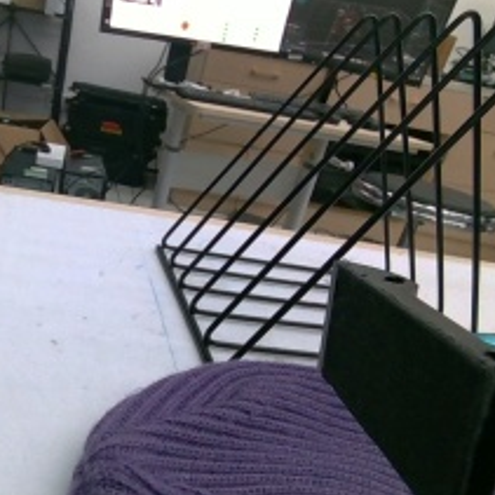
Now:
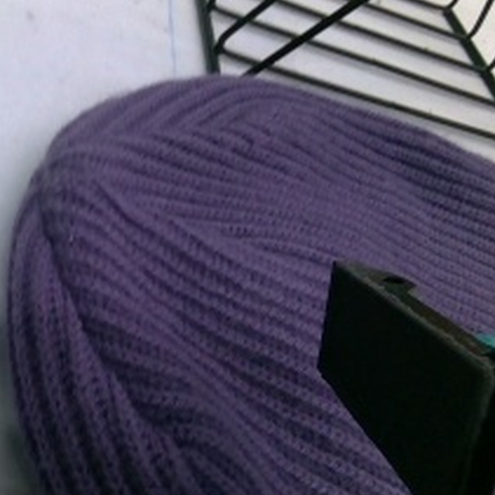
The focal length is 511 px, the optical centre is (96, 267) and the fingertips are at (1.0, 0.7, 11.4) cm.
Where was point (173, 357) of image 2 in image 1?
out of view
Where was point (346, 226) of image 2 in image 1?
[353, 473]
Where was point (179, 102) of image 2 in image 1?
[183, 390]
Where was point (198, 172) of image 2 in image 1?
[211, 446]
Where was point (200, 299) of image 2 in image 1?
out of view
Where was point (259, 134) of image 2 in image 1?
[253, 406]
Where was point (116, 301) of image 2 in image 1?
out of view
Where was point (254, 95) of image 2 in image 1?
[242, 374]
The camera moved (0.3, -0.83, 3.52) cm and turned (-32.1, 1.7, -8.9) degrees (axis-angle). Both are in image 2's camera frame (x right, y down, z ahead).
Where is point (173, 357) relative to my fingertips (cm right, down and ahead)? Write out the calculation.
Same point in image 1: out of view, so can't triangulate
Depth by eye ≈ 12.0 cm
Right of the camera = (x − centre x) × depth / focal length = (173 − 96) × 12.0 / 511 = 1.8 cm
Down from the camera = (y − centre y) × depth / focal length = (357 − 267) × 12.0 / 511 = 2.1 cm
From the fingertips = (right, down, depth) − fingertips = (1.8, 2.1, 12.0) − (1.0, 0.7, 11.4) = (0.8, 1.4, 0.6) cm
Between the fingers? maybe
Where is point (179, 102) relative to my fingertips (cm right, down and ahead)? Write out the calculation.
Same point in image 1: (183, 390)
Lens distortion: small
Corrected for the turn = (183, 390) rotated by (32.1, -1.7, 8.9) degrees = (171, 108)
Parallax in x = 171 − 179 = -8 px, too small to triangulate
Depth by eye ≈ 16.1 cm
Right of the camera = (x − centre x) × depth / focal length = (179 − 96) × 16.1 / 511 = 2.6 cm
Down from the camera = (y − centre y) × depth / focal length = (102 − 267) × 16.1 / 511 = -5.2 cm
From the fingertips = (right, down, depth) − fingertips = (2.6, -5.2, 16.1) − (1.0, 0.7, 11.4) = (1.6, -5.9, 4.7) cm
Between the fingers? no
